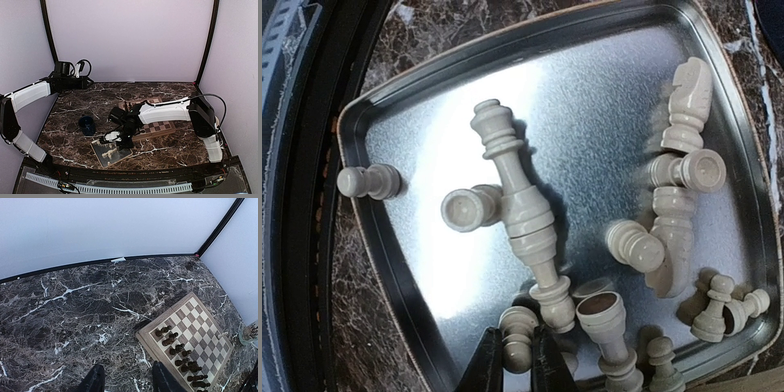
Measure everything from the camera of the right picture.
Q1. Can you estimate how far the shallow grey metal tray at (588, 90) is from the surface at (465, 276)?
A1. Around 9.0 cm

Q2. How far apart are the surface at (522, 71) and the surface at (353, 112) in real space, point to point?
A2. Around 7.5 cm

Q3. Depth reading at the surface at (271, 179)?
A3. Around 12.5 cm

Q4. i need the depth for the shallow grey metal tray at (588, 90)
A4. Around 10.2 cm

